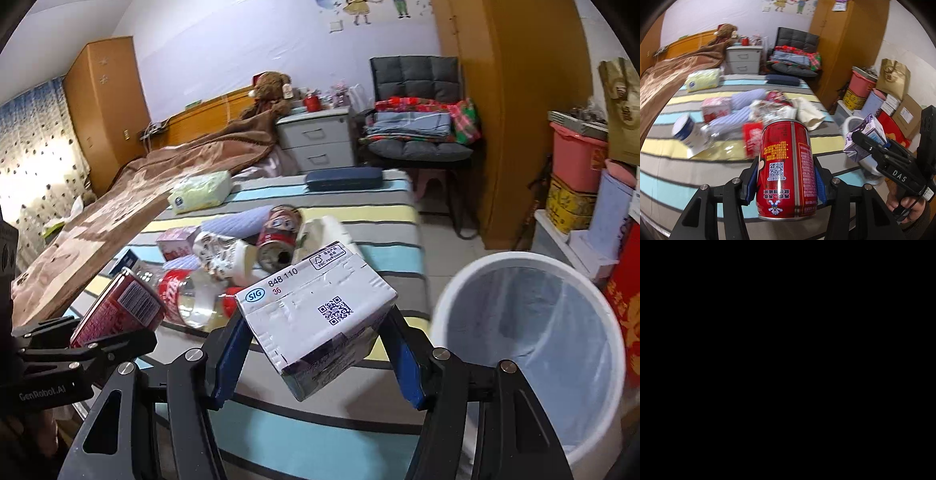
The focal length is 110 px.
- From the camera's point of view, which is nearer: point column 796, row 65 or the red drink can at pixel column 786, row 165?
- the red drink can at pixel column 786, row 165
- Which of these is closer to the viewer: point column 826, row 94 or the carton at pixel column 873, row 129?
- the carton at pixel column 873, row 129
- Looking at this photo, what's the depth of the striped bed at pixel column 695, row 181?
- 128 mm
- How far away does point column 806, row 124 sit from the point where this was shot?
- 273 mm
